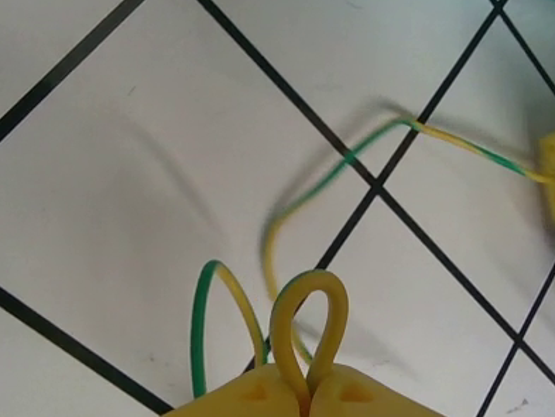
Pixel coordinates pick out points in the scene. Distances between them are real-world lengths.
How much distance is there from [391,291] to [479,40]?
0.109 m

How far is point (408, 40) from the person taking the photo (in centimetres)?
20.6

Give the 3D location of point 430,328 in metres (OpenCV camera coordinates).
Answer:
(0.058, 0.046, 0.212)

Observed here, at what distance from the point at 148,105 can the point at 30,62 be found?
0.106 ft

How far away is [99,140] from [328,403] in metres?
0.106

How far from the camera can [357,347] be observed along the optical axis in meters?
0.196

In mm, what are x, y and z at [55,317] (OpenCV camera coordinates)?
(-59, 29, 150)

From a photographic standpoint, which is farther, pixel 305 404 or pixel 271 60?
pixel 271 60

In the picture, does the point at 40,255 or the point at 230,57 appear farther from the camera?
the point at 230,57

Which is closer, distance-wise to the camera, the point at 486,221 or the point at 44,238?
the point at 44,238

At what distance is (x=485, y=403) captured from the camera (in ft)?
0.741

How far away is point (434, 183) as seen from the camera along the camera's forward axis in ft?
0.696

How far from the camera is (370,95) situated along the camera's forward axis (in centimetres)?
19.8

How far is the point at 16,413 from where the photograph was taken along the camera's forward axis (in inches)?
5.76

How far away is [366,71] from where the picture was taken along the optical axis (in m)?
0.197

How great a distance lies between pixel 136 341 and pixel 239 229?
0.044 m

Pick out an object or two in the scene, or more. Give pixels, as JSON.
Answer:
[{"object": "yellow-green cable", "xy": [469, 147]}]

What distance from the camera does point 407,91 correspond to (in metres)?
0.206
